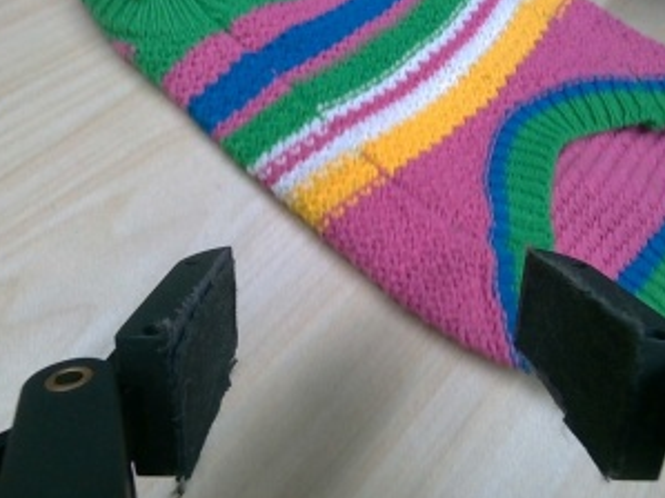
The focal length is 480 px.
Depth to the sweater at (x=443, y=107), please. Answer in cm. About 17.6cm.
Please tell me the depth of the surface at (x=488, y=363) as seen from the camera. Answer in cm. About 14.4cm from the camera.
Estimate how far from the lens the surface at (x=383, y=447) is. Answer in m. It's about 0.131m away.
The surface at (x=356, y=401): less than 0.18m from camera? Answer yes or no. Yes.
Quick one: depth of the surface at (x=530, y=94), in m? Approximately 0.182m.
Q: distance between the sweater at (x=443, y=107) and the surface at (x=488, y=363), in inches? Around 3.6in, point to point.
